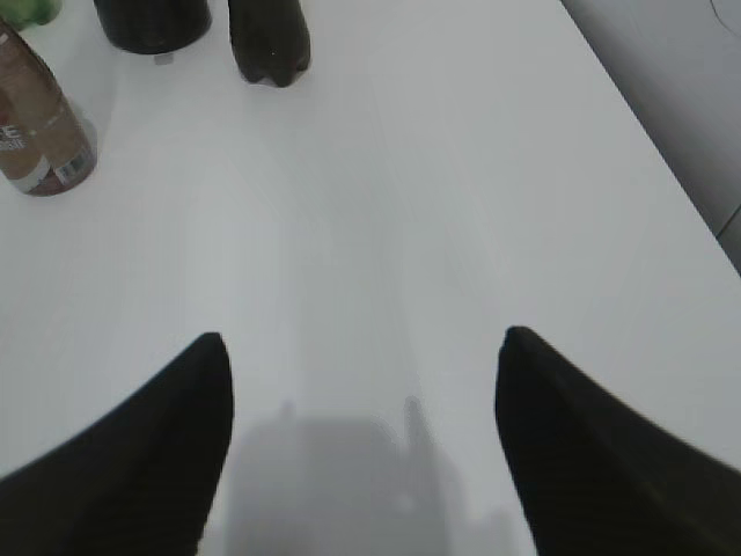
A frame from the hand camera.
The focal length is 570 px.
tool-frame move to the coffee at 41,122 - 0.183 metres to the left, then 0.008 metres up, then 0.237 metres forward
